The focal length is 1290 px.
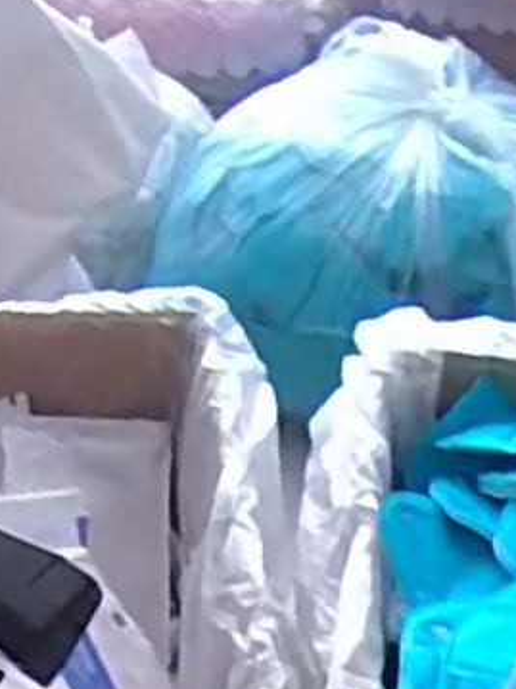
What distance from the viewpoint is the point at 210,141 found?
1.93 metres

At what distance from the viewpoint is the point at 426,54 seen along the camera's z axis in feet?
5.98

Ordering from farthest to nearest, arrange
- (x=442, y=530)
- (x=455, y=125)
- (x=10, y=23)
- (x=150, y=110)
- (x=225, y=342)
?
(x=455, y=125) > (x=150, y=110) > (x=10, y=23) > (x=225, y=342) > (x=442, y=530)

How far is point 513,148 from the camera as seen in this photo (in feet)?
5.70

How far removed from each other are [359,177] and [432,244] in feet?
0.43

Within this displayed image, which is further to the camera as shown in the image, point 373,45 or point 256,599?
point 373,45

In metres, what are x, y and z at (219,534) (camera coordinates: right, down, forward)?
(-0.021, 0.104, 0.700)

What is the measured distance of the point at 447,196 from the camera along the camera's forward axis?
1608mm

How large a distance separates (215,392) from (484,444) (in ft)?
0.57

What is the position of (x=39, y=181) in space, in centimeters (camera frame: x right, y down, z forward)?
(-24.2, -18.0, 142.2)

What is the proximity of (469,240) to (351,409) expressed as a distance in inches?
34.51

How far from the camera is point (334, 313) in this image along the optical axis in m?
1.63

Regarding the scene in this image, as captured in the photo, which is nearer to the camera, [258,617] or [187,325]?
[258,617]

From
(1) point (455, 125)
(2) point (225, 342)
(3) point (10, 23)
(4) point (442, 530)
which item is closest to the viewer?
(4) point (442, 530)

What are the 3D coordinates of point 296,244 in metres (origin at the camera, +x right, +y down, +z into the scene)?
(0.049, -0.129, 1.669)

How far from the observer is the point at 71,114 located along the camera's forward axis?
1.42 metres

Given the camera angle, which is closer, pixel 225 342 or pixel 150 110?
pixel 225 342

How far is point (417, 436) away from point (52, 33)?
28.95 inches

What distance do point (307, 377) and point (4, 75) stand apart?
55.4 centimetres

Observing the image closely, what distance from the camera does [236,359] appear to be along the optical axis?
878 millimetres

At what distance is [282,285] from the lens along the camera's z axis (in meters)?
1.69

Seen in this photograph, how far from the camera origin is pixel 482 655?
1.830 ft

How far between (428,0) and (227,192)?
0.58 m
